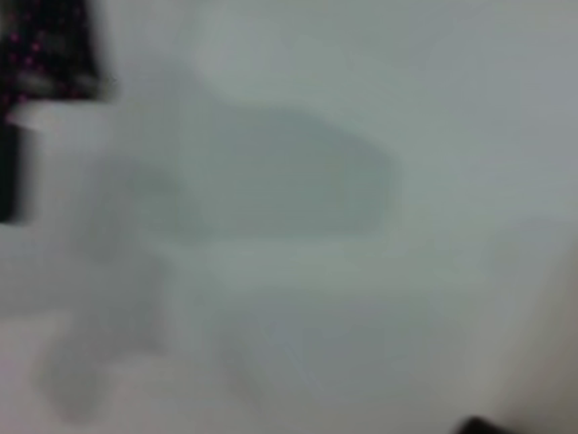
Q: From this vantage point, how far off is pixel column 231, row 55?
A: About 347 mm from the camera.
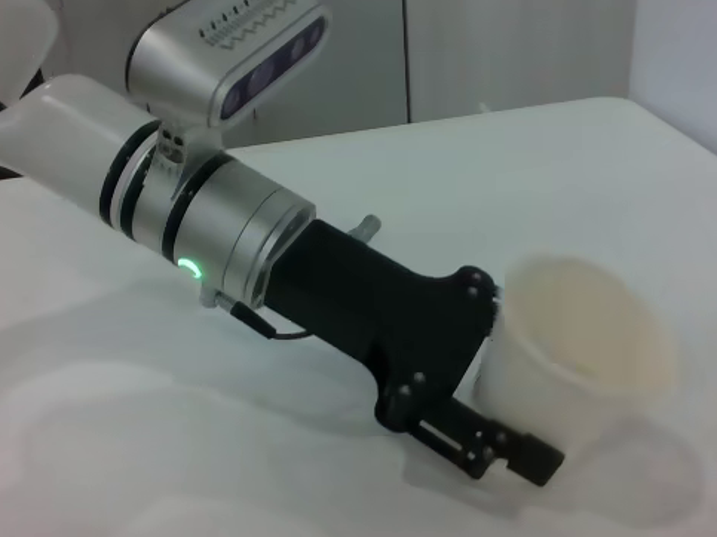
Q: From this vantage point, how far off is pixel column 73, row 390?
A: About 496 mm from the camera.
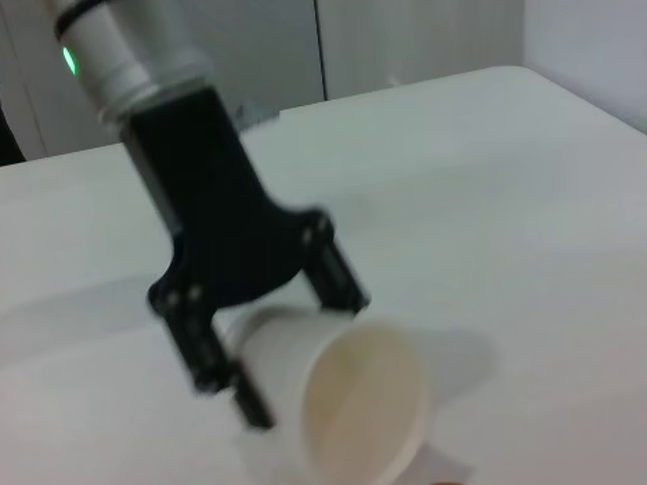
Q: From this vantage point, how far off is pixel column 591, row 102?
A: About 791 mm from the camera.
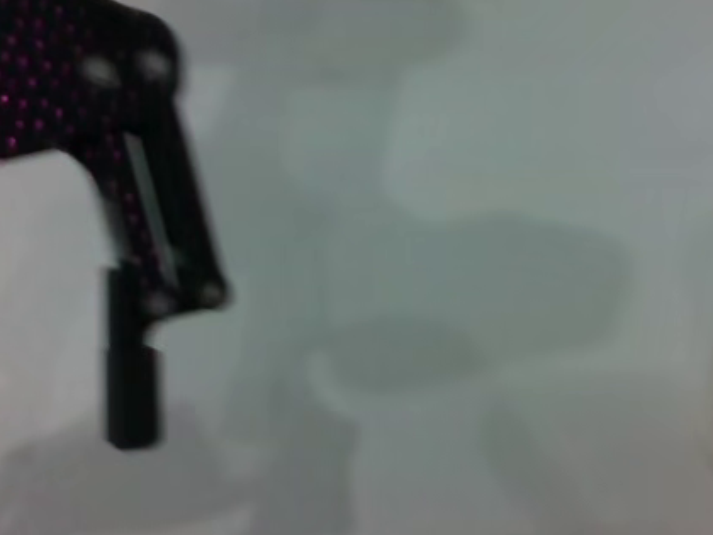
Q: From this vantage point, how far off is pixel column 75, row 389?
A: About 310 mm from the camera.
